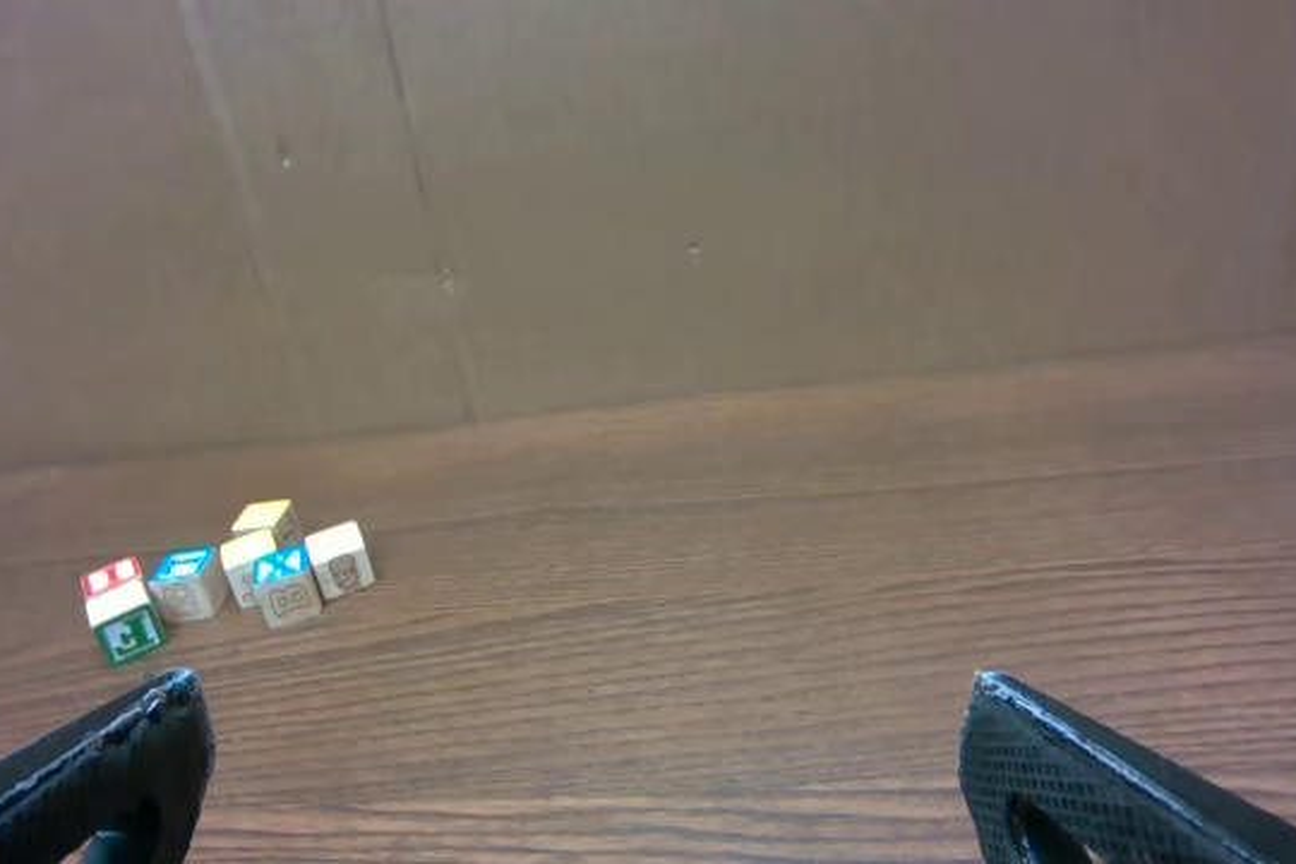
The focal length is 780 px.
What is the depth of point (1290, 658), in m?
0.312
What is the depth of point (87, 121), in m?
0.573
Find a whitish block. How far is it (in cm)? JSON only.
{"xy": [190, 574], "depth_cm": 44.0}
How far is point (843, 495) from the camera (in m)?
0.468
